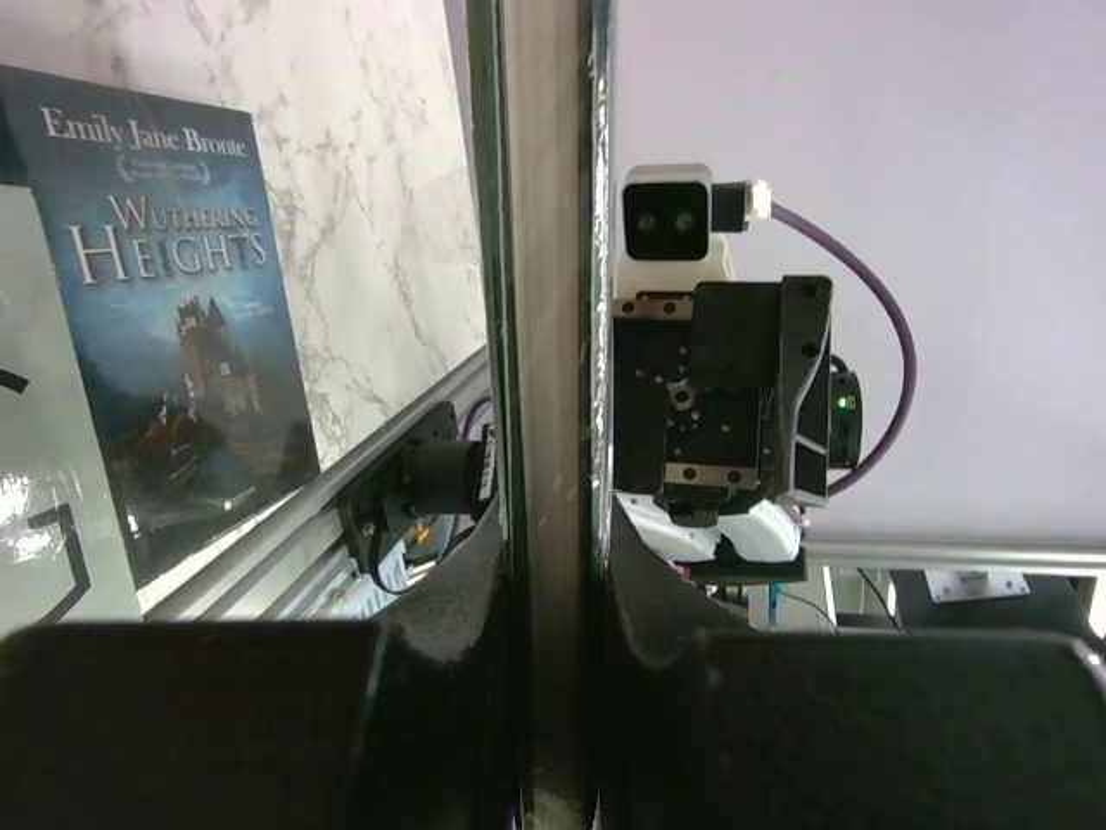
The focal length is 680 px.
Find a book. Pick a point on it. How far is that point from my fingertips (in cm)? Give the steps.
Where the fingertips would meet: pixel (555, 502), depth ≈ 14.9 cm
Book: pixel (147, 182), depth ≈ 30.8 cm
Ahead = object depth − fingertip depth = 30.8 − 14.9 = 15.9 cm
Right of the fingertips ≈ -19.0 cm
Down from the fingertips ≈ -12.7 cm
Total distance = √(ahead² + right² + down²) = √(15.9² + (-19.0)² + (-12.7)²) = 27.8 cm
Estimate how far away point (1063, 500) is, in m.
0.76
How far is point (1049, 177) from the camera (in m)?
0.64
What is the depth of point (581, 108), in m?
0.07
